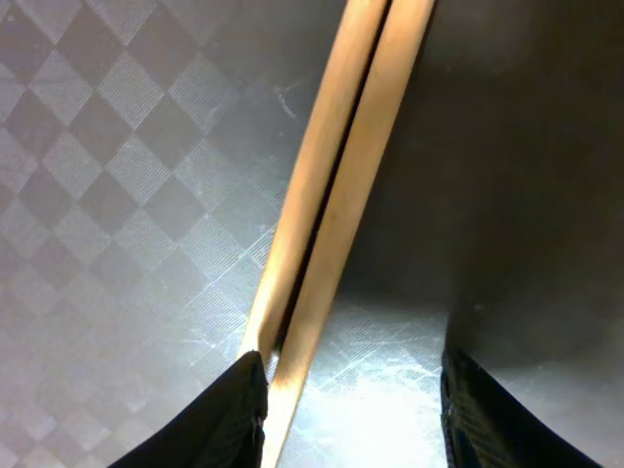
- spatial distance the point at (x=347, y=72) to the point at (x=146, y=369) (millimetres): 94
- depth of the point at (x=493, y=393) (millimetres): 69
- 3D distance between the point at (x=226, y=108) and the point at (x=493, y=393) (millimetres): 76
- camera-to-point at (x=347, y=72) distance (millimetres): 81
